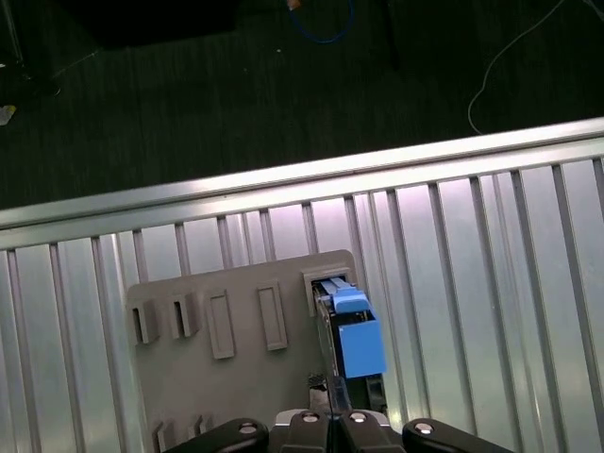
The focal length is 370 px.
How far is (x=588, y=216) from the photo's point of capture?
34.7cm

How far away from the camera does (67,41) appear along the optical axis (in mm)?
1181

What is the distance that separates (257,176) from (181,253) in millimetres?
99

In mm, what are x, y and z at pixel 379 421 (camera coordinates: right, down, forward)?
(24, 59, 114)

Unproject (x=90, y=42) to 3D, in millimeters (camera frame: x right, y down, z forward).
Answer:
(-680, -603, 1182)

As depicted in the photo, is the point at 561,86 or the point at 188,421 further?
the point at 561,86

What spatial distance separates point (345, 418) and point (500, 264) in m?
0.293

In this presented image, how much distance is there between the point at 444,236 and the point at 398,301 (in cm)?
7.4

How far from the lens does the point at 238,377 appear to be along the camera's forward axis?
1.087 feet

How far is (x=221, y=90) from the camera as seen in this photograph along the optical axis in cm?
117.9

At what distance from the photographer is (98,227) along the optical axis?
1.129 ft

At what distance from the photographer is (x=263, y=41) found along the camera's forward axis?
1189mm

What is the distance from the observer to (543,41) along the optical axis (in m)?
1.192

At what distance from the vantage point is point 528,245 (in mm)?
347

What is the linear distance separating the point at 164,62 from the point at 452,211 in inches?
44.87

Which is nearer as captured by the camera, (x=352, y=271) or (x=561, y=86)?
(x=352, y=271)

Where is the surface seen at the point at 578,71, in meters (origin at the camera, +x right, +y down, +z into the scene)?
(0.891, -0.515, 1.189)

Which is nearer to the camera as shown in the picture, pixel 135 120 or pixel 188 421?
pixel 188 421

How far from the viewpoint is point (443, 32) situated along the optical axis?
1.191 m

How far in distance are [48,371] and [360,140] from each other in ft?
3.336

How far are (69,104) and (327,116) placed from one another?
32.48 inches
